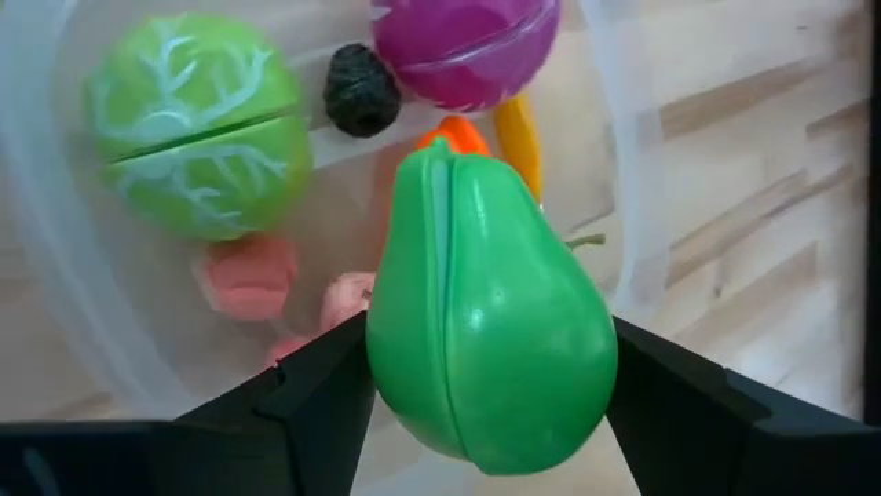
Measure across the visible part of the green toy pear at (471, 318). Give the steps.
Physical span ≈ 4.4 cm
Edges: (377, 384), (569, 251)
Apparent span = √((569 − 377)² + (384 − 251)²) = 234 px
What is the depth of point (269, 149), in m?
0.105
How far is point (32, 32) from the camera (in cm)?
11.5
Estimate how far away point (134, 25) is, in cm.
12.5
